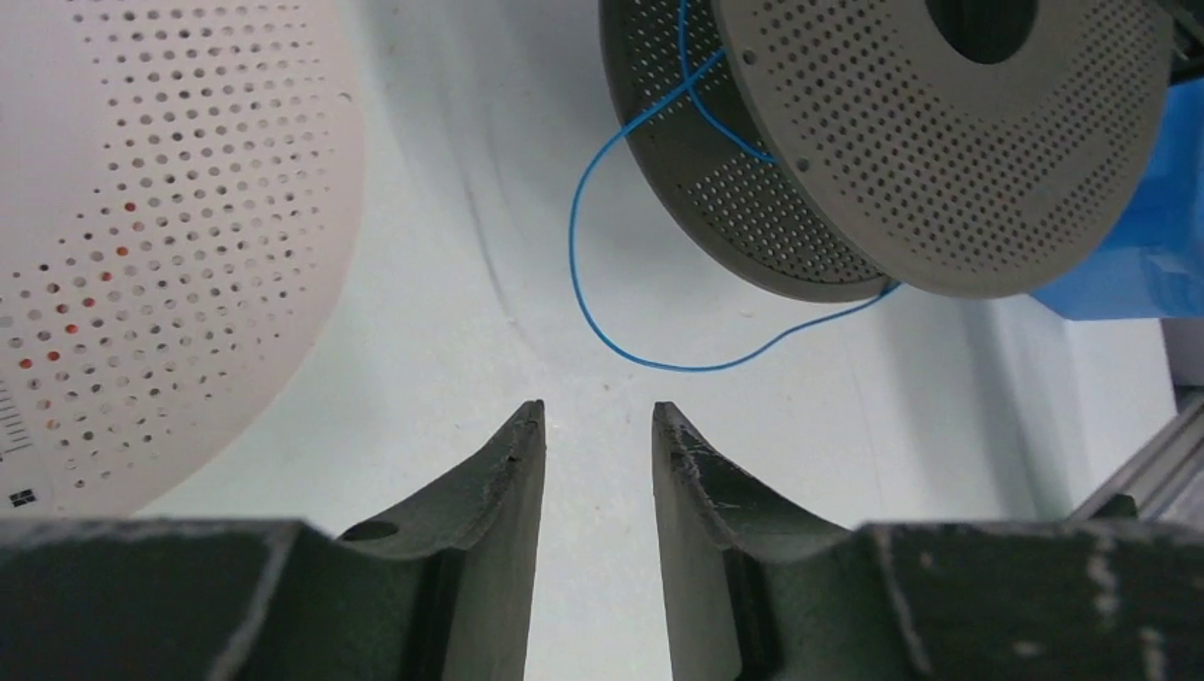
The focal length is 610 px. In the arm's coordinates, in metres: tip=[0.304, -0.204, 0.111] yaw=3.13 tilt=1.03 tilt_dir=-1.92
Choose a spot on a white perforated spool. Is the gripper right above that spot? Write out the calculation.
White perforated spool: at (182, 128)
Going straight down, the gripper lands at: (471, 407)
Error right in the image ≈ -0.092 m
Error up in the image ≈ 0.069 m
Image right, in the arm's axes = (cos(yaw), sin(yaw)) = (cos(3.13), sin(3.13)) = (-1.000, 0.012)
Image up, in the arm's axes = (-sin(yaw), cos(yaw)) = (-0.012, -1.000)
Move = error right * image right + error up * image up = -0.092 * (-1.000, 0.012) + 0.069 * (-0.012, -1.000) = (0.091, -0.070) m
Goal = tip + move = (0.304, -0.204) + (0.091, -0.070) = (0.395, -0.274) m
Length of the move = sqrt(0.091^2 + (-0.070)^2) = 0.115 m
Lined up (within 0.02 m)? 0.115 >= 0.02, so no
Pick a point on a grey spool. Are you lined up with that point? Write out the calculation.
Grey spool: at (729, 197)
Going straight down, the gripper lands at: (471, 407)
Error right in the image ≈ 0.074 m
Error up in the image ≈ 0.076 m
Image right, in the arm's axes = (cos(yaw), sin(yaw)) = (cos(3.13), sin(3.13)) = (-1.000, 0.012)
Image up, in the arm's axes = (-sin(yaw), cos(yaw)) = (-0.012, -1.000)
Move = error right * image right + error up * image up = 0.074 * (-1.000, 0.012) + 0.076 * (-0.012, -1.000) = (-0.075, -0.075) m
Goal = tip + move = (0.304, -0.204) + (-0.075, -0.075) = (0.229, -0.279) m
Length of the move = sqrt((-0.075)^2 + (-0.075)^2) = 0.106 m
Lined up (within 0.02 m)? 0.106 >= 0.02, so no
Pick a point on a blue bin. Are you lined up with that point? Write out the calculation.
Blue bin: at (1139, 280)
Going straight down, the gripper lands at: (471, 407)
Error right in the image ≈ 0.413 m
Error up in the image ≈ 0.075 m
Image right, in the arm's axes = (cos(yaw), sin(yaw)) = (cos(3.13), sin(3.13)) = (-1.000, 0.012)
Image up, in the arm's axes = (-sin(yaw), cos(yaw)) = (-0.012, -1.000)
Move = error right * image right + error up * image up = 0.413 * (-1.000, 0.012) + 0.075 * (-0.012, -1.000) = (-0.414, -0.070) m
Goal = tip + move = (0.304, -0.204) + (-0.414, -0.070) = (-0.110, -0.274) m
Length of the move = sqrt((-0.414)^2 + (-0.070)^2) = 0.420 m
Lined up (within 0.02 m)? 0.420 >= 0.02, so no
